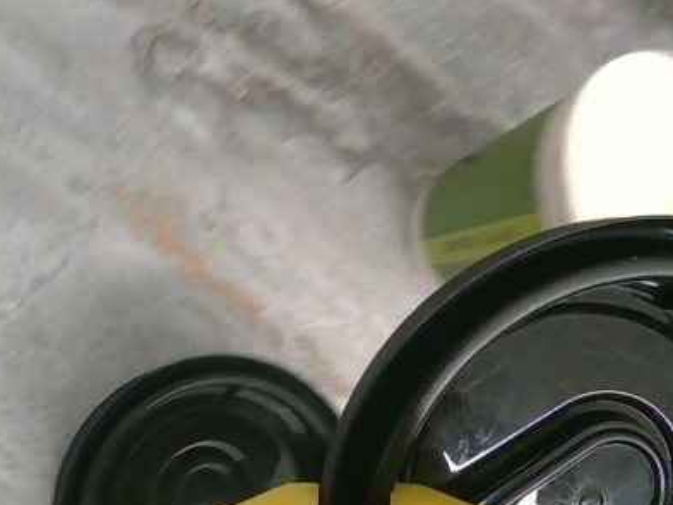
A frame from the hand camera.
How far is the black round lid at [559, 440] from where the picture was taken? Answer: 10.8 centimetres.
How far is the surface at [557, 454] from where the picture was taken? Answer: 10.8 centimetres.
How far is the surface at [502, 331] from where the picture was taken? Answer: 8.3 centimetres.
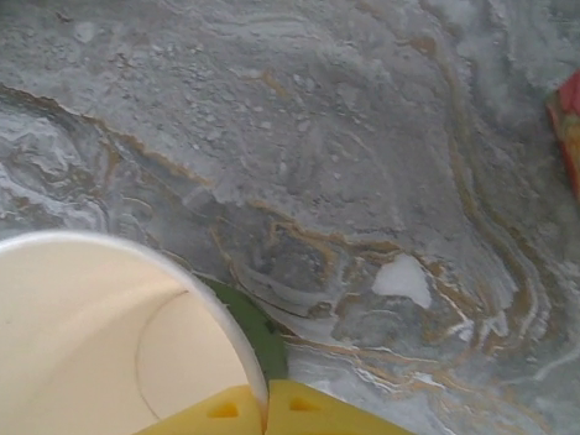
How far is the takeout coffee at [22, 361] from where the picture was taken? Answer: 12.1 centimetres.
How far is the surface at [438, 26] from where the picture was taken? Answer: 19.1 centimetres.
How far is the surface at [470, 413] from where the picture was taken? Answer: 17.8 centimetres.
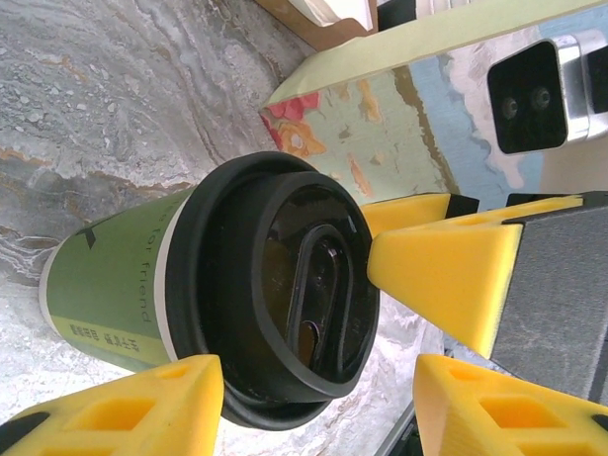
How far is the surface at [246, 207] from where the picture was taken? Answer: 10.5 centimetres.
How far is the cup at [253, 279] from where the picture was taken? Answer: 9.5 centimetres.
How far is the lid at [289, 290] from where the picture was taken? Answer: 11.8 centimetres.
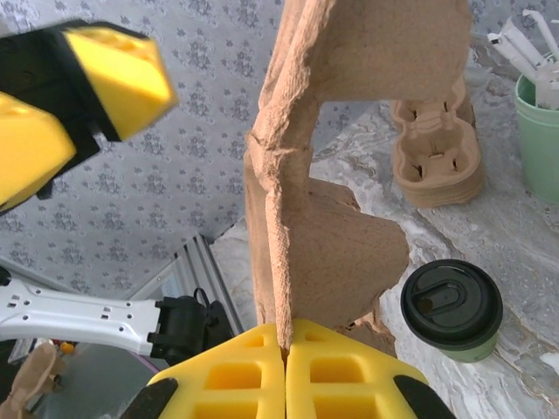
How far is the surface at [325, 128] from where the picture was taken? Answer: 79.8 centimetres.
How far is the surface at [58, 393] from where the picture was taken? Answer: 72.6 centimetres.
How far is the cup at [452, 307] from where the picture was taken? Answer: 31.1 centimetres.
